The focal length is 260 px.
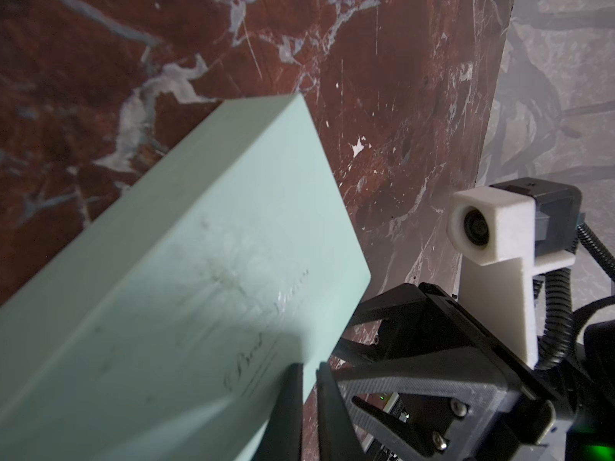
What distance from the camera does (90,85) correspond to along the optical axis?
0.064 metres

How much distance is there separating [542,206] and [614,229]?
0.477 m

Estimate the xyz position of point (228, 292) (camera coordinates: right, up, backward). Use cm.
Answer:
(-2.0, -1.5, -6.5)

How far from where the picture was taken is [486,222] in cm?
12.1

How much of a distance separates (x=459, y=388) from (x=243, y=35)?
0.160m

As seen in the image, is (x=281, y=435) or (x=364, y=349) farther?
(x=364, y=349)

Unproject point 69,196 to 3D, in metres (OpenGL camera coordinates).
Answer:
(-0.060, 0.008, -0.066)

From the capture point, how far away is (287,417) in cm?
6.9

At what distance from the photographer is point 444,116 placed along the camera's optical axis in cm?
26.4

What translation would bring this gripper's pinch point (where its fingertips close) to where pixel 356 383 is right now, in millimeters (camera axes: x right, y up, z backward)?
(22, -16, -25)

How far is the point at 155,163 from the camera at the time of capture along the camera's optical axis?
0.079 metres

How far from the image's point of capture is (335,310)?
0.105 m

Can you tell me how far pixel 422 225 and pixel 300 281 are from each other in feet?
0.798

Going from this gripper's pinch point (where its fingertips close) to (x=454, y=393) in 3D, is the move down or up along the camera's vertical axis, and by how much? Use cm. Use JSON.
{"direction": "down", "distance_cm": 1.9}

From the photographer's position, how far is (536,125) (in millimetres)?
436

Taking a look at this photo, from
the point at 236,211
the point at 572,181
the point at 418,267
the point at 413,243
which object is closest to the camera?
the point at 236,211

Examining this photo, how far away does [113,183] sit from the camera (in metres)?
0.072

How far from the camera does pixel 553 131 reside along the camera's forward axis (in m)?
0.424

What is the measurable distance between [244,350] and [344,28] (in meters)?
0.141

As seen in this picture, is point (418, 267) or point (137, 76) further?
point (418, 267)

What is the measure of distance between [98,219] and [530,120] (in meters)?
0.598

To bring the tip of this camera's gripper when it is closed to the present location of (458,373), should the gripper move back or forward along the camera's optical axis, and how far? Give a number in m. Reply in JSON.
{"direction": "forward", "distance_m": 0.023}

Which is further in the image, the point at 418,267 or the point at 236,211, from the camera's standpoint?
the point at 418,267

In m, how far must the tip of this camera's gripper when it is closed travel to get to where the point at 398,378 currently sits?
0.050

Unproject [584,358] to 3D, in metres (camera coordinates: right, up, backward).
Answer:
(0.163, -0.071, -0.151)

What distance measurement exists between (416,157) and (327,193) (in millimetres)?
178

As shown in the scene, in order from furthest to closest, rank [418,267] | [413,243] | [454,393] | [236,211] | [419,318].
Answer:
[418,267] > [413,243] > [419,318] > [454,393] > [236,211]
